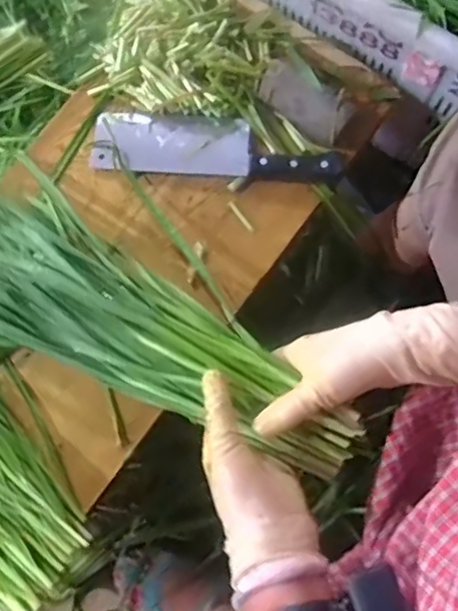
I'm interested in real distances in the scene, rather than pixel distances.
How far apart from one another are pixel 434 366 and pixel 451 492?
0.289ft

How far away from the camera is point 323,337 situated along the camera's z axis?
0.502 m

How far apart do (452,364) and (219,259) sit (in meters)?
0.285

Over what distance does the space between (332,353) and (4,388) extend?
1.158 ft

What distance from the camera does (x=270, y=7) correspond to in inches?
27.47

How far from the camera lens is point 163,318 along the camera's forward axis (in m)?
0.526

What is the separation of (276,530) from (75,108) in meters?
0.502

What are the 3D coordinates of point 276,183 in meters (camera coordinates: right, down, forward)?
(0.052, -0.134, 0.645)

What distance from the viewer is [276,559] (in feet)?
1.376

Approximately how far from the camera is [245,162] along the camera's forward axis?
64.3 centimetres

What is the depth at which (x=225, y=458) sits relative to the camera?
0.457m

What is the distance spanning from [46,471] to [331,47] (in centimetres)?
56.1

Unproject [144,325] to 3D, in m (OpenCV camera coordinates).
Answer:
(-0.074, 0.016, 0.523)

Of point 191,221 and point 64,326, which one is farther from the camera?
point 191,221

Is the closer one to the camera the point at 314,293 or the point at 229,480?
the point at 229,480

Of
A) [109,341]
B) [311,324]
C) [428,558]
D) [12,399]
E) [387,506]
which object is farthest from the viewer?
[311,324]

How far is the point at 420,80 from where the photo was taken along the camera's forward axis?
2.152 ft

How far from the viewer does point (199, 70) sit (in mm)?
646

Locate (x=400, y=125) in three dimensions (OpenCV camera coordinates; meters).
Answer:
(0.254, -0.266, 0.860)

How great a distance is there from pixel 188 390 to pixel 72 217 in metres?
0.225

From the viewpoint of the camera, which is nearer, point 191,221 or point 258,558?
point 258,558

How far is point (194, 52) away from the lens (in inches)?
25.68

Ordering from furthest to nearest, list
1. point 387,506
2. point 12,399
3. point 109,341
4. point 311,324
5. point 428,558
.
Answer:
point 311,324 > point 12,399 > point 109,341 > point 387,506 > point 428,558
